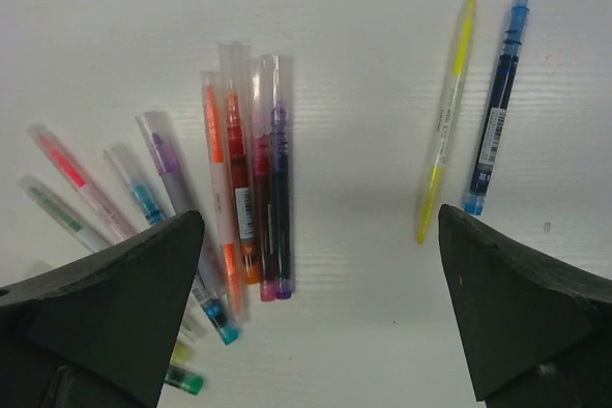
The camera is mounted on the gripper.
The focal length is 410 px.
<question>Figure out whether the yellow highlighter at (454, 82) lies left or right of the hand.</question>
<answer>right</answer>
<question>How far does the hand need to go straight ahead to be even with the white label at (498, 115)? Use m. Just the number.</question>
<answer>0.075</answer>
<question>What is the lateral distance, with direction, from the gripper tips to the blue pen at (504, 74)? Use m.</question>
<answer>right by 0.095</answer>
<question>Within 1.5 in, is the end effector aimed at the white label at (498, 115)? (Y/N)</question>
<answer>N</answer>
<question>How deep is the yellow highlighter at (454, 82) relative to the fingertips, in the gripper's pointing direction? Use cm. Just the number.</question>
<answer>9.2</answer>
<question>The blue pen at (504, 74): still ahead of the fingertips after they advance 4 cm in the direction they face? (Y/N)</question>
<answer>Y</answer>
